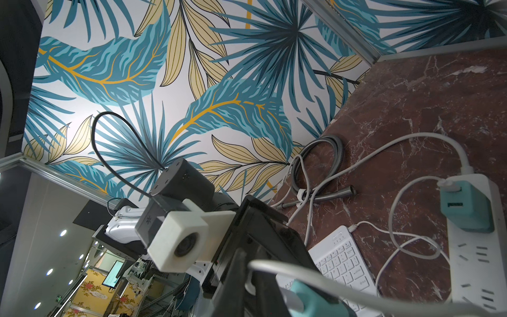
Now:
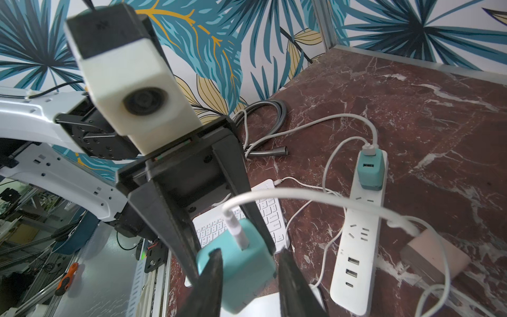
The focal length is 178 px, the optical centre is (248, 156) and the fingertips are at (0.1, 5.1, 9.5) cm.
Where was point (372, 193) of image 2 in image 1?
[481, 237]
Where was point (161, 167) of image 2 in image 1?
[222, 267]
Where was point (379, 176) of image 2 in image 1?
[478, 216]
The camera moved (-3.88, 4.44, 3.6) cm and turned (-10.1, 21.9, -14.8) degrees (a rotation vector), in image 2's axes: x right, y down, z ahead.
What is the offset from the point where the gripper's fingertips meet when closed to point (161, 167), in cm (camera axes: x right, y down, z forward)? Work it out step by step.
Match in image 1: (222, 267)
Lens distortion: small, but non-square pixels can throw off triangulation
Depth: about 13.1 cm
Right of the camera = (x - centre x) * depth / focal length = (161 - 248) * 13.1 / 178 = -6.4 cm
Down from the camera = (y - centre y) * depth / focal length = (167 - 156) * 13.1 / 178 = 0.8 cm
Offset = (right, down, depth) - fingertips = (-6.4, 0.8, 13.1) - (0.1, 5.1, 9.5) = (-6.5, -4.3, 3.6) cm
Would the fingertips close on that exact spot? no
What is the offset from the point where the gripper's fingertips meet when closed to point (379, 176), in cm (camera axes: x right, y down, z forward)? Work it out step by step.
Match in image 1: (478, 216)
Lens distortion: small
Without the rotation = (478, 216) rotated by (10.1, -21.9, 14.8) degrees = (336, 203)
Disparity in x = 336 - 379 = -43 px
Pixels from centre = 336 - 248 = 88 px
Depth = (focal length * move right - pixels from centre * move ahead) / disparity = (178 * (-3.88) - 88 * 3.6) / (-43) = (-690.64 - 316.8) / (-43) = -1007.44 / (-43) = 23.4 cm
Right of the camera: about 17.1 cm
Down from the camera: about 2.5 cm
Offset = (right, down, depth) - fingertips = (17.1, 2.5, 23.4) - (0.1, 5.1, 9.5) = (17.0, -2.6, 13.9) cm
Would the fingertips close on that exact spot? no
